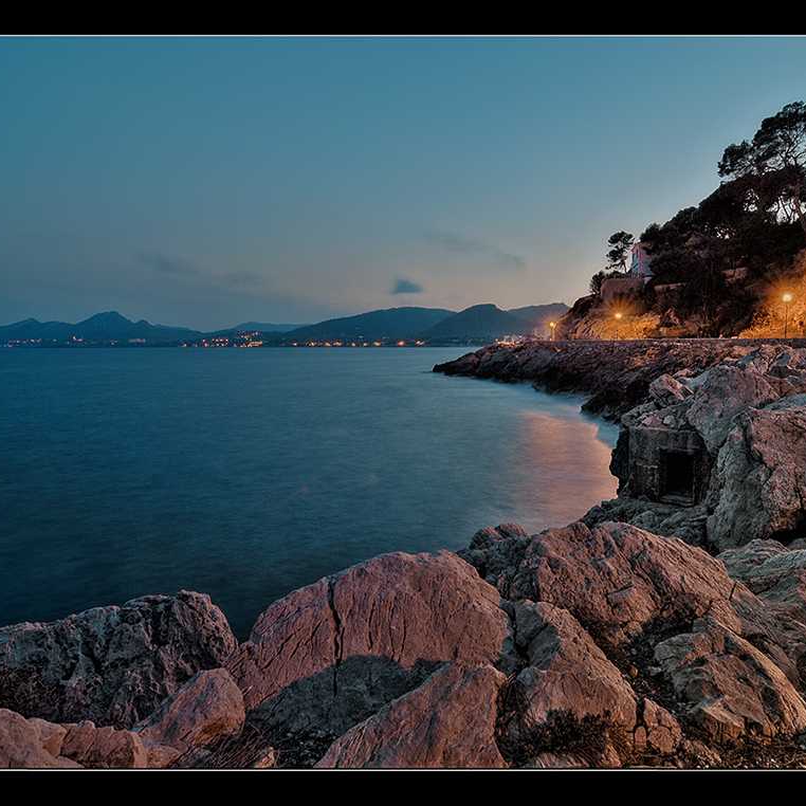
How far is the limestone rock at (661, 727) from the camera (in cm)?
226.2
